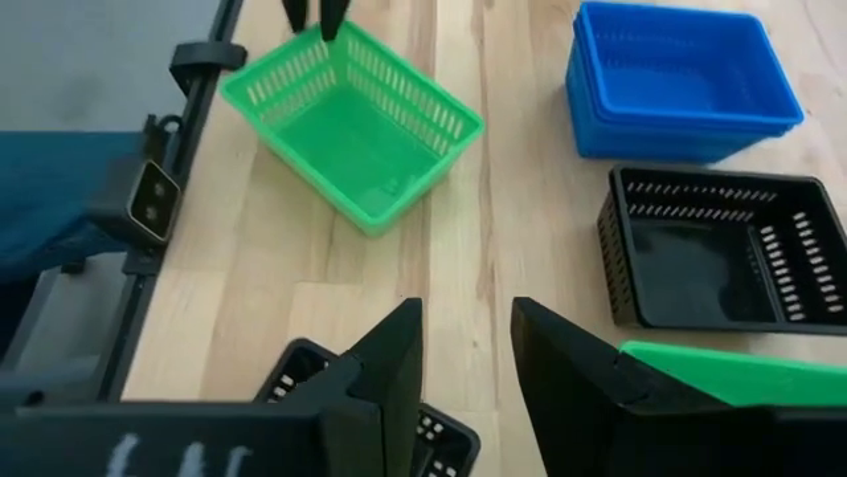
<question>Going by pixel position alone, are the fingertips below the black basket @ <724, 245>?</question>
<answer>yes</answer>
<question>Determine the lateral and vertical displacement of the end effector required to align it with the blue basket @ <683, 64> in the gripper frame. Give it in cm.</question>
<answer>right: 23 and up: 7</answer>
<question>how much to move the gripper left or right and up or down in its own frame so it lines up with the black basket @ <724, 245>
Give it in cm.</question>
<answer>right: 22 and down: 6</answer>
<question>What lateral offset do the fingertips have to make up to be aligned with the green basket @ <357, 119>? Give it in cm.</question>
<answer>left: 6</answer>
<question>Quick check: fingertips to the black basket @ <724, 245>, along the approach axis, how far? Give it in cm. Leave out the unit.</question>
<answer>21</answer>
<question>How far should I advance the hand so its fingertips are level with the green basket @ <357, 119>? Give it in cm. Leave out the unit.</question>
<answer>27</answer>
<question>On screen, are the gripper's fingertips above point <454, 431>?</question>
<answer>yes</answer>
